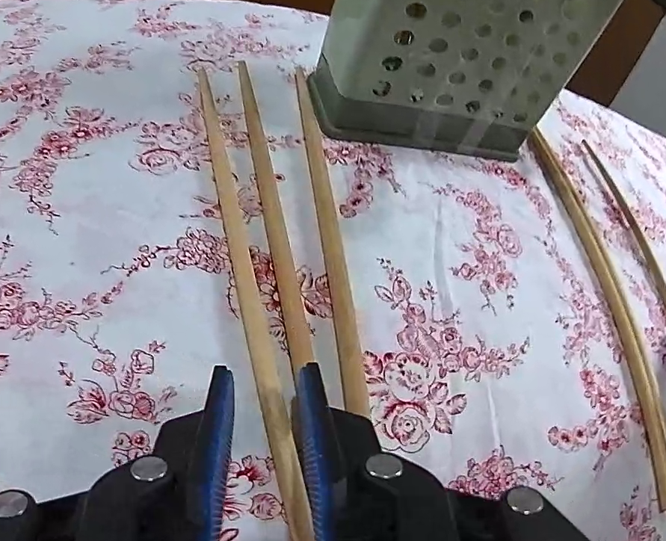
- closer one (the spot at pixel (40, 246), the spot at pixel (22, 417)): the spot at pixel (22, 417)
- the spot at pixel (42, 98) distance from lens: 17.8 cm
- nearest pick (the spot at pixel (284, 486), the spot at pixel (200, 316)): the spot at pixel (284, 486)
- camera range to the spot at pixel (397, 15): 16.9 cm
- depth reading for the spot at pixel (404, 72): 19.6 cm
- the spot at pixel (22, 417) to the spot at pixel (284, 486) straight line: 7.8 cm
